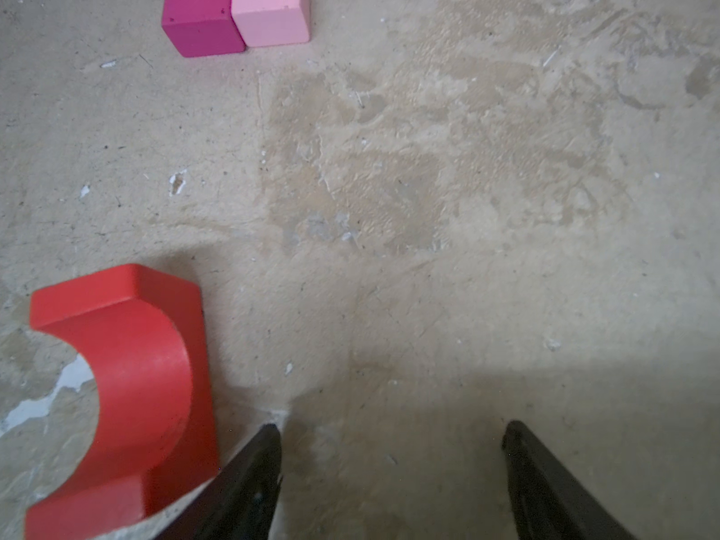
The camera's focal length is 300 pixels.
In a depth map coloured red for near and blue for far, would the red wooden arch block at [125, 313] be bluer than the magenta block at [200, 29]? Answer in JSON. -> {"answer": "no"}
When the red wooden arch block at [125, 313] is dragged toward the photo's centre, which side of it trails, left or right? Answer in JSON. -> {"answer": "left"}
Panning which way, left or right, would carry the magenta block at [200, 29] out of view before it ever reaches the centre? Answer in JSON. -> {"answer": "right"}
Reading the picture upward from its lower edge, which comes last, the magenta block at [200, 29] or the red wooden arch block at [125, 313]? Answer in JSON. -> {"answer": "the magenta block"}
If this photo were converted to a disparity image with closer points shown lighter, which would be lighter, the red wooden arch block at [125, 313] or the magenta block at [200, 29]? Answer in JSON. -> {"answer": "the red wooden arch block"}
